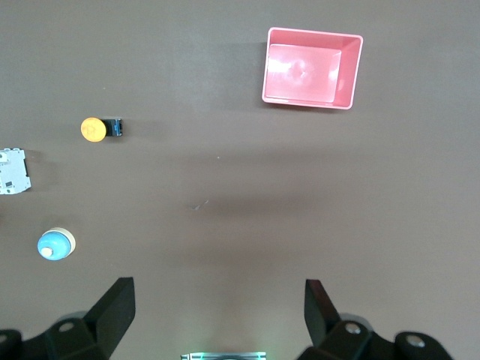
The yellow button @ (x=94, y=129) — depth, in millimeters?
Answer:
Estimated at 463 millimeters.
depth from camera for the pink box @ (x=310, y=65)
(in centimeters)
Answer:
It's 50.8 centimeters away.
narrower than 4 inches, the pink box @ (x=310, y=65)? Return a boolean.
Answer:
False
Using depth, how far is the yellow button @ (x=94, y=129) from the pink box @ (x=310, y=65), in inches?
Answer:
approx 15.0 inches
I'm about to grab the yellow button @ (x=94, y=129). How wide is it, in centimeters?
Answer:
Maybe 3.9 centimeters.
